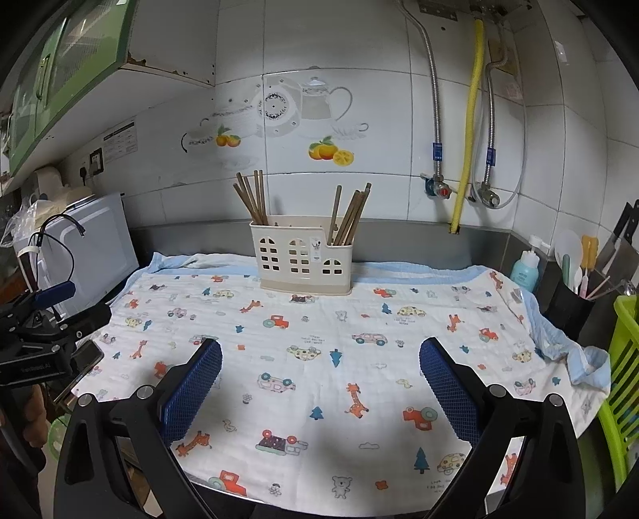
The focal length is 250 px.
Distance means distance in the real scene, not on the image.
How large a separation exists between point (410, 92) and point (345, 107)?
156 millimetres

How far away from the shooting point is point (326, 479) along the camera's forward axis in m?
0.19

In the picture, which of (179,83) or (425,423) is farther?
(179,83)

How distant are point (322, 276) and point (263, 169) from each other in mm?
289

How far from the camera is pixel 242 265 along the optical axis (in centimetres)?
59.0

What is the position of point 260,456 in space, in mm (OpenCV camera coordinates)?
(-65, 206, 211)

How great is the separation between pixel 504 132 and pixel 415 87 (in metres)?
0.25

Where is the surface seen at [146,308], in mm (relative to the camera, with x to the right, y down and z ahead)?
(-387, 82, 449)

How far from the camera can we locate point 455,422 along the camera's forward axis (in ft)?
0.23

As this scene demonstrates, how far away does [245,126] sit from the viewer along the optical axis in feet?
1.57

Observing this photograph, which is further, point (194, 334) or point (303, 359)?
point (194, 334)

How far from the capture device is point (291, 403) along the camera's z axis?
0.28 meters

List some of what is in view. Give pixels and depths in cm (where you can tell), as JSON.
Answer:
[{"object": "blue bottle", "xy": [526, 270], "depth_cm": 39.0}, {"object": "white appliance", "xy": [92, 248]}, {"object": "cream utensil holder", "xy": [304, 258], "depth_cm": 46.0}, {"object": "cartoon-print cloth", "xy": [320, 359], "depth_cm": 34.3}, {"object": "yellow hose", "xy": [469, 120], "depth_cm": 36.8}, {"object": "green basket", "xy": [623, 379]}]

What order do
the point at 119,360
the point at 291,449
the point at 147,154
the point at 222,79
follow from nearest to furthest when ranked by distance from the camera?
the point at 291,449 < the point at 119,360 < the point at 222,79 < the point at 147,154

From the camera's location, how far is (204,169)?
21.08 inches

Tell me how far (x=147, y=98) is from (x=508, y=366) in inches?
35.74

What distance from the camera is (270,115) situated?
18.35 inches

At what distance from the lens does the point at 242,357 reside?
349 mm
